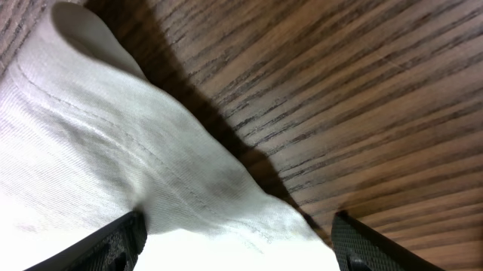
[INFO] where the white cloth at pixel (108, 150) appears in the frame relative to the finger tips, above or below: above
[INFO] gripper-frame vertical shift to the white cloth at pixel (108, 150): 34 millimetres up
